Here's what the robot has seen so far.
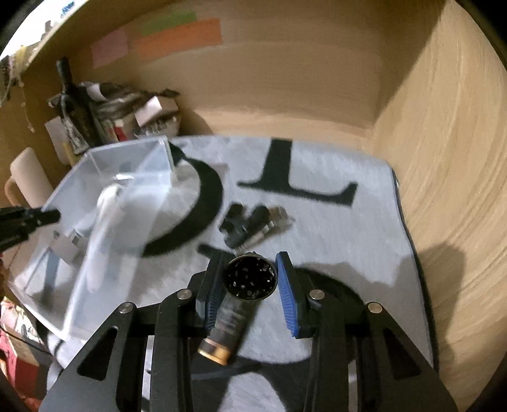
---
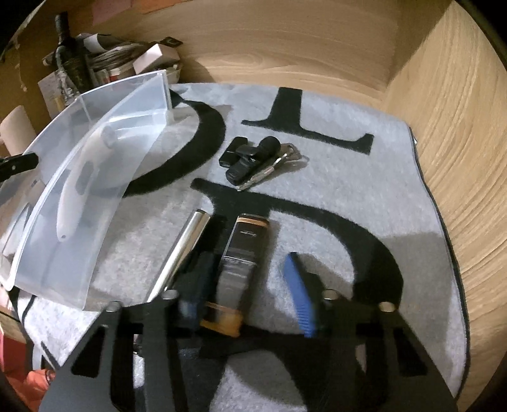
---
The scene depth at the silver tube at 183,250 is 0.115 m.
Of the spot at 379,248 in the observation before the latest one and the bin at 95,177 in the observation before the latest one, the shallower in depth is the spot at 379,248 in the observation before the latest one.
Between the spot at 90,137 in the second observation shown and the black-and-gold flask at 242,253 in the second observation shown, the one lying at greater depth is the spot at 90,137 in the second observation shown.
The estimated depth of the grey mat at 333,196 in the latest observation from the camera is 0.156 m.
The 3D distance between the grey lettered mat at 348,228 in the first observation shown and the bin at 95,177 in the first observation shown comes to 0.397 m.
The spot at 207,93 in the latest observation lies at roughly 0.281 m from the camera.
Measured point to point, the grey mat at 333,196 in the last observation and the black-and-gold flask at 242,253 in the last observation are 0.094 m apart.
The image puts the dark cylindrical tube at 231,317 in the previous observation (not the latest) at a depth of 0.142 m.
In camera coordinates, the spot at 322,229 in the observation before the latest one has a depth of 0.214 m.
